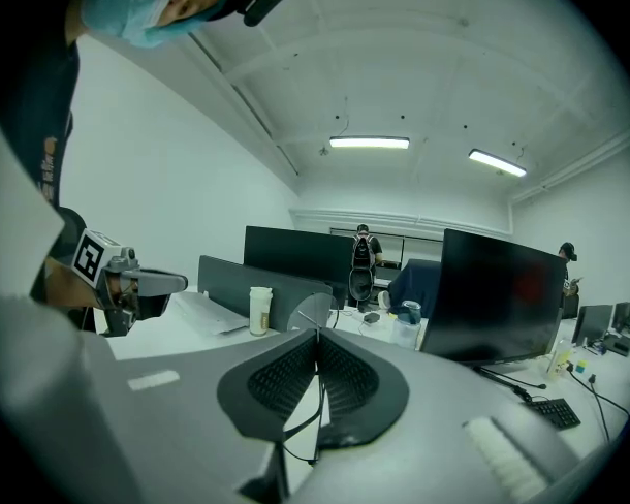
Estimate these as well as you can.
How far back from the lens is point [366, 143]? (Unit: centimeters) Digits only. 202.1
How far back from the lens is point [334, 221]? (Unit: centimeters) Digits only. 361.2
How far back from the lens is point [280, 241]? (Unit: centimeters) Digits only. 80.9
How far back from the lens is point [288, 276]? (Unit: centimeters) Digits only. 63.2
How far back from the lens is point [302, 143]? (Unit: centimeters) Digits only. 308.5
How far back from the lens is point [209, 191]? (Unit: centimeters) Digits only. 173.0
